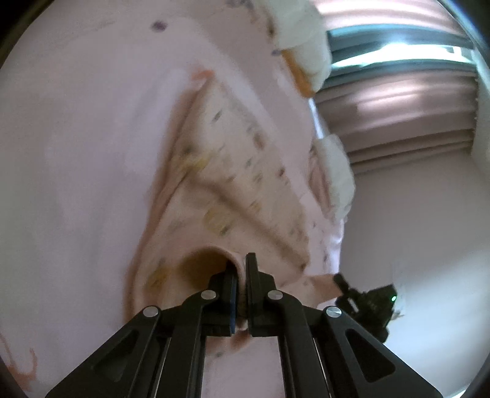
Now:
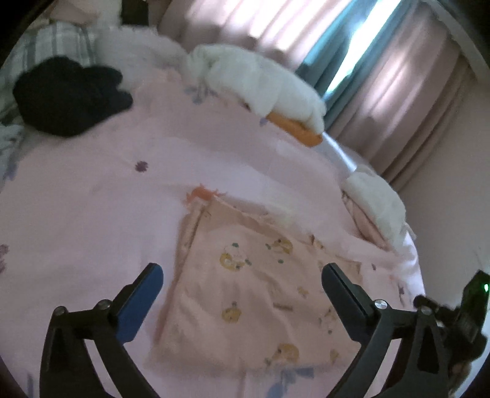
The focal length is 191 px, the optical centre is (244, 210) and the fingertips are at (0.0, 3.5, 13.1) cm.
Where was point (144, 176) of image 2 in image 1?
[161, 34]
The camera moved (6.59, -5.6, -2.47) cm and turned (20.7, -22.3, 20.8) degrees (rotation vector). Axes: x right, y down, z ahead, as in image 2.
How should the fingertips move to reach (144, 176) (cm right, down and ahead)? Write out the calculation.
Same point in image 1: (161, 34)
Lens distortion: too large to triangulate
Estimated depth ≈ 26.1 cm
Right of the camera ≈ -15.3 cm
Down from the camera ≈ -5.2 cm
Offset = (right, down, depth) − fingertips = (-15.3, -5.2, 26.1) − (0.0, 3.5, 13.1) = (-15.3, -8.7, 13.0) cm
Between the fingers? no
